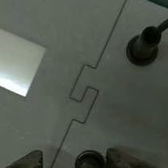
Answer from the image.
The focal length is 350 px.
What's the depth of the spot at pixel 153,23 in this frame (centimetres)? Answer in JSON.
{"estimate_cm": 15.7}
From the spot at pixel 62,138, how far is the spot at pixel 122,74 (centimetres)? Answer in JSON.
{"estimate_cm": 3.9}
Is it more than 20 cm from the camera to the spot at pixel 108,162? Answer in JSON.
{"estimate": false}
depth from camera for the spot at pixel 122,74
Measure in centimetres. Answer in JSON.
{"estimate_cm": 15.7}
